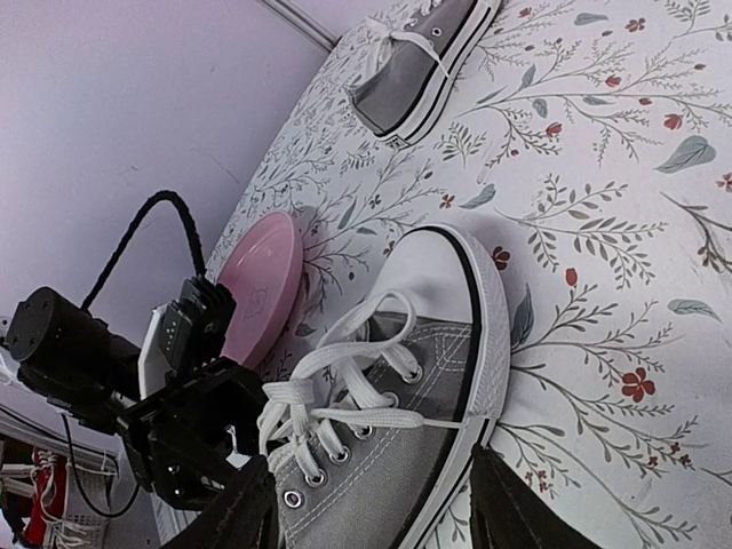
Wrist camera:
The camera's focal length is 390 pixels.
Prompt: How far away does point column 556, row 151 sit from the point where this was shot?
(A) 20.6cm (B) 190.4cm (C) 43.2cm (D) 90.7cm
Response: (A)

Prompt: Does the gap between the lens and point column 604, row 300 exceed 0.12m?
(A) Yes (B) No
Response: (A)

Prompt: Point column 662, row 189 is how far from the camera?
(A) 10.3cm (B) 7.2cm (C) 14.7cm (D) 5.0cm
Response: (C)

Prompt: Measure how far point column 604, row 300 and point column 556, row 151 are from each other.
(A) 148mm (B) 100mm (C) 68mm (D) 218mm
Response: (B)

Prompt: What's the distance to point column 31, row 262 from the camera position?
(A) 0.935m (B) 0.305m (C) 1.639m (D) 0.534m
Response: (D)

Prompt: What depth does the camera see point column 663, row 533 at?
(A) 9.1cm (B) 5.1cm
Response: (A)

